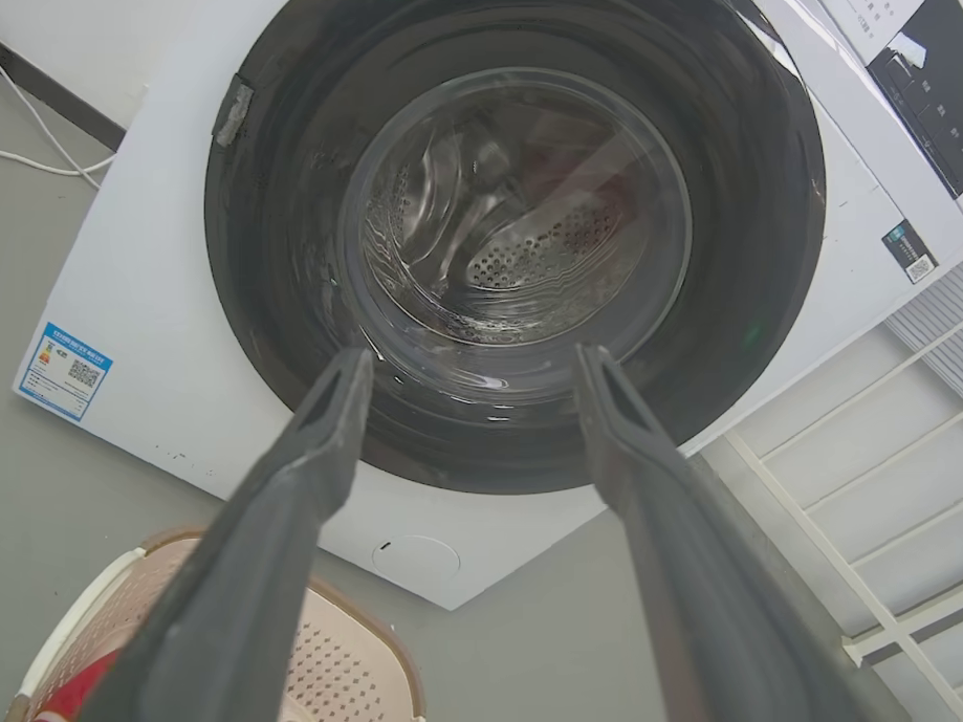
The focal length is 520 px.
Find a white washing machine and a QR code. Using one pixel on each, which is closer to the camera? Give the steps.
White washing machine: pixel (472, 168), depth ≈ 45.7 cm
QR code: pixel (81, 372), depth ≈ 52.3 cm
Depths: 45.7 < 52.3
Answer: white washing machine
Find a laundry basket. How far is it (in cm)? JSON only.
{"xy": [351, 683], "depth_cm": 50.7}
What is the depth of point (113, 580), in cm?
36.9
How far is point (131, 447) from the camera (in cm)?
57.6
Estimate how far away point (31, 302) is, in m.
0.645
